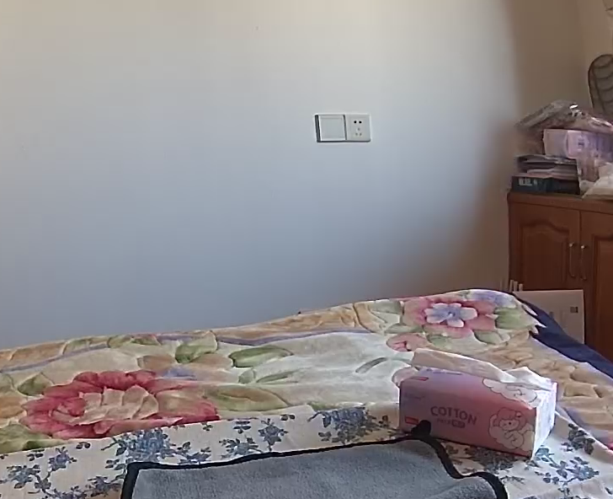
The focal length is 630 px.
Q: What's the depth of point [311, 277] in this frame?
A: 196.1 cm from the camera.
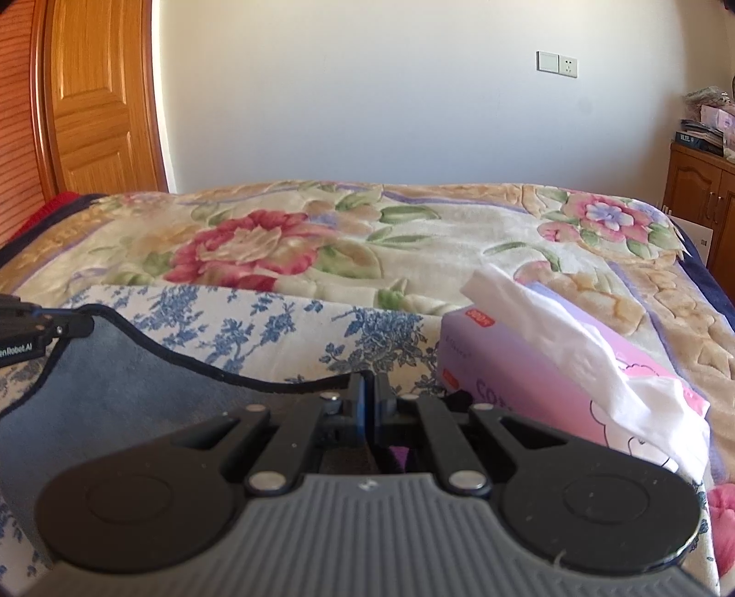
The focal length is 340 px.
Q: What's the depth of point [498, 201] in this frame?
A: 56.9 cm from the camera.
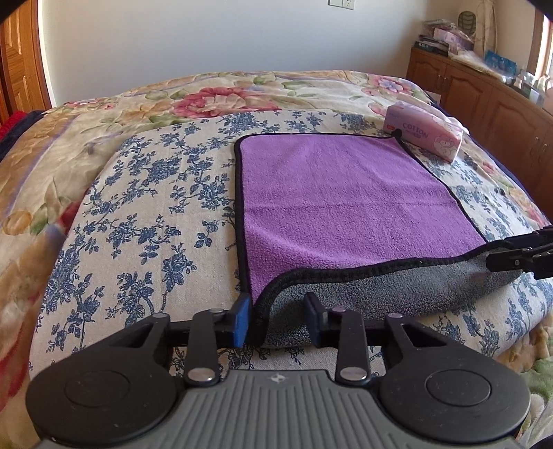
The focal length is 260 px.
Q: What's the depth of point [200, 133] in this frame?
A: 40.2 cm from the camera.
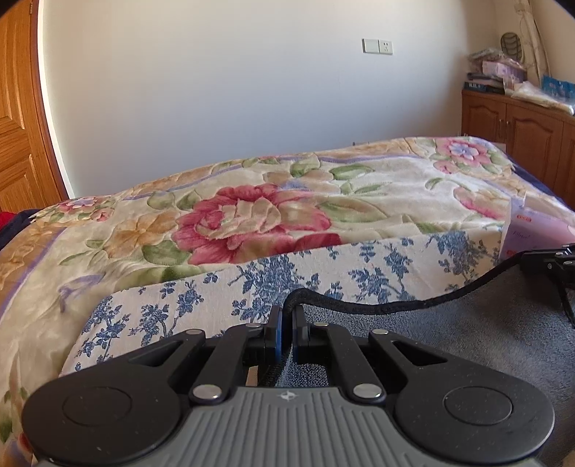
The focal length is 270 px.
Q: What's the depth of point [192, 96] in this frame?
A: 122.6 cm from the camera.
